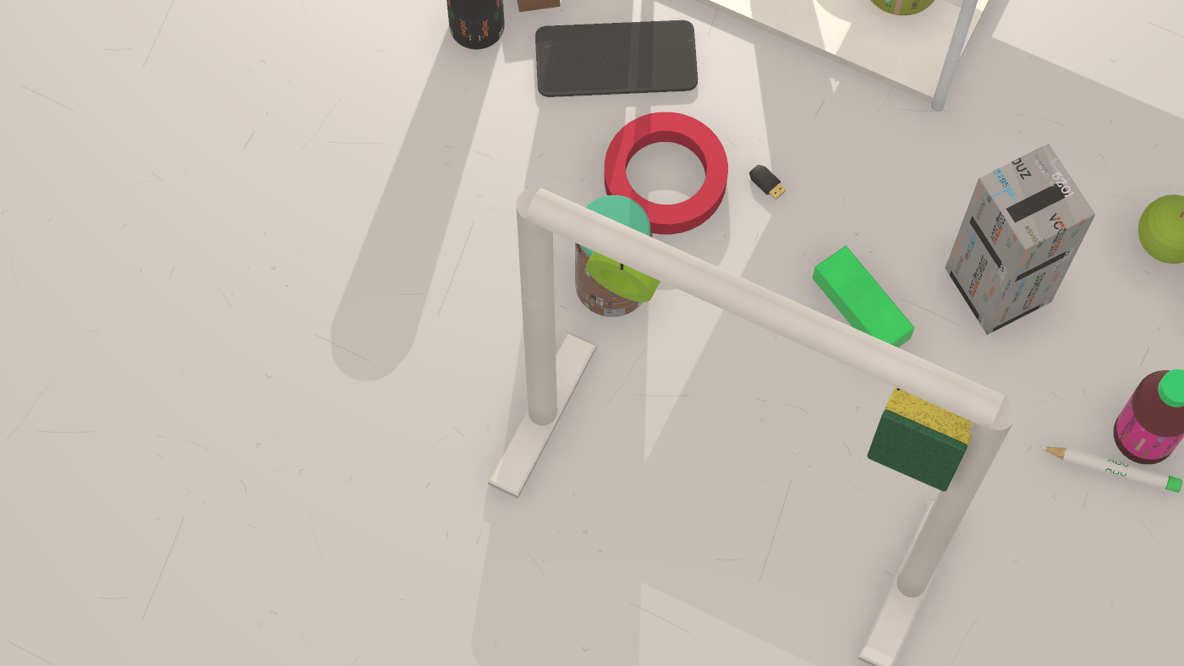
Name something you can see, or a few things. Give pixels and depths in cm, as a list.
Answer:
- plug [766,181]: 222.8 cm
- bottle [1153,418]: 205.4 cm

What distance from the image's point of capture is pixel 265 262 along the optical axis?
7.239 feet

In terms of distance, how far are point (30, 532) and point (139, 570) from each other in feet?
0.343

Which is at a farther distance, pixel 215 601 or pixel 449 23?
pixel 449 23

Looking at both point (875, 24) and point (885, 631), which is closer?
point (885, 631)

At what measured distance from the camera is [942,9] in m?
2.292

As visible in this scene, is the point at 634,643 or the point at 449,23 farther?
the point at 449,23

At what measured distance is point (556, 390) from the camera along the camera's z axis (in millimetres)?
2150

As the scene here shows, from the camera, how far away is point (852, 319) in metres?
2.172

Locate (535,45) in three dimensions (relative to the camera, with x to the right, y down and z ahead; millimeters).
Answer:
(-54, -276, 2282)

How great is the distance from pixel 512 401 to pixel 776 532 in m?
0.266

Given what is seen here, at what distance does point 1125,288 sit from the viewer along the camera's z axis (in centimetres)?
220.2

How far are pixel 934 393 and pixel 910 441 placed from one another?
7.4cm

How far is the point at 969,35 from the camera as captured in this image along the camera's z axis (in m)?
2.282

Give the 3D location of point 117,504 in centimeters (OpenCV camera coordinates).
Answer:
(-42.3, 15.3, 212.2)

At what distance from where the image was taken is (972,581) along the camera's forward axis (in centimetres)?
210.1

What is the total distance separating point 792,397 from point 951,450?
0.468 metres

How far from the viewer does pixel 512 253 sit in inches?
87.06
